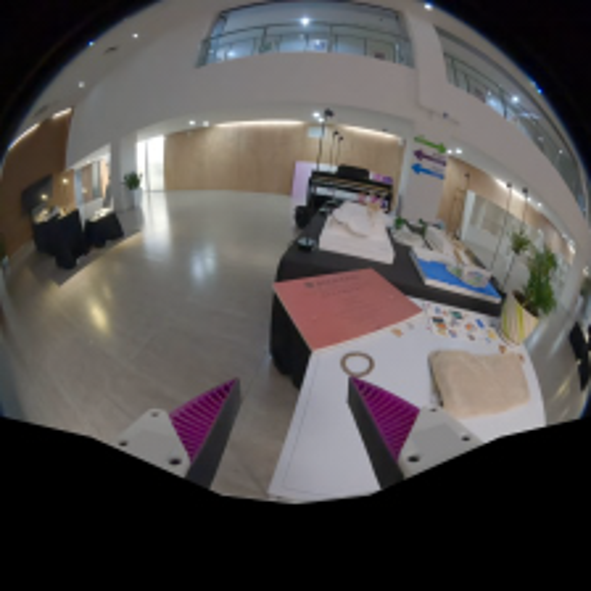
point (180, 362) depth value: 4.5 ft.
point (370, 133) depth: 13.8 ft.
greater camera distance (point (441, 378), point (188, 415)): Point (441, 378).
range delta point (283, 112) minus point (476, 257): 7.4 ft.
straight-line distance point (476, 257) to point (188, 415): 5.9 ft.
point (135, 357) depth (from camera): 4.3 ft.
